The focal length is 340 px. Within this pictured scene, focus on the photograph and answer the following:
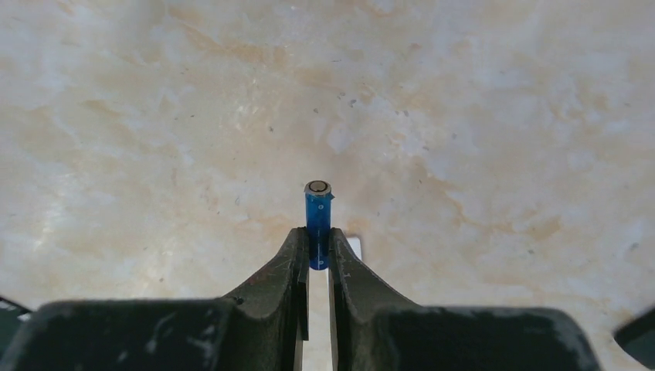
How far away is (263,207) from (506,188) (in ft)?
0.46

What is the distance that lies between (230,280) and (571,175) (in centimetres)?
21.7

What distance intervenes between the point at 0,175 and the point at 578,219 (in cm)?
34.4

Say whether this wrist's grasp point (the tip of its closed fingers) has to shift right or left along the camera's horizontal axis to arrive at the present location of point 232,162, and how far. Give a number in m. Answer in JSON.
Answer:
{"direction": "left", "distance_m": 0.050}

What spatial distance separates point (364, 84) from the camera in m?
0.17

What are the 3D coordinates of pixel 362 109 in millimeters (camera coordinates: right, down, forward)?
(18, -40, 172)

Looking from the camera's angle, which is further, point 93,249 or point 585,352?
point 93,249

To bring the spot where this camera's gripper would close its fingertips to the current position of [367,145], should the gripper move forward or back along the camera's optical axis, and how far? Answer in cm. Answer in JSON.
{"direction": "forward", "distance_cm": 3.1}

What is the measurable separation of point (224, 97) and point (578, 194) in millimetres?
203

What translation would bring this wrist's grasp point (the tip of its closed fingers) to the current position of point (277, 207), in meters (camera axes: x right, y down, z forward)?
(-0.026, -0.009, 0.050)

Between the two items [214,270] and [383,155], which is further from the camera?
[214,270]

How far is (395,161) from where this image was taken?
0.18 metres

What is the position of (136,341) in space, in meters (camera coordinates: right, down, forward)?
(-0.018, 0.015, 0.031)

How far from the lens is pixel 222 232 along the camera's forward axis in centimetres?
20.9

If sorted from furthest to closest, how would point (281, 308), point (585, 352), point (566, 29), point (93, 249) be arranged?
1. point (93, 249)
2. point (566, 29)
3. point (281, 308)
4. point (585, 352)

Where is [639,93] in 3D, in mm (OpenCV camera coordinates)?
(154, -47, 163)

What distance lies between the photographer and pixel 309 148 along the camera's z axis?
0.18 m

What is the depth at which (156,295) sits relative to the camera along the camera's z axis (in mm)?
234

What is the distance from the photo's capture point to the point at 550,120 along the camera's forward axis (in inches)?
6.70

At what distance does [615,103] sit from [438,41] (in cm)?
9.6

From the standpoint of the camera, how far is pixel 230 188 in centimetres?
19.5

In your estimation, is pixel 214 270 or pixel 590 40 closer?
pixel 590 40

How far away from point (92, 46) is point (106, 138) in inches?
1.88

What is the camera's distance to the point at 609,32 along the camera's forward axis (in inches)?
5.98

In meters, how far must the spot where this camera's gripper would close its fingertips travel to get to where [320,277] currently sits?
0.08

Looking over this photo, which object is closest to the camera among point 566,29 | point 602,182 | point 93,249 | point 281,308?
point 281,308

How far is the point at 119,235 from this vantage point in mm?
213
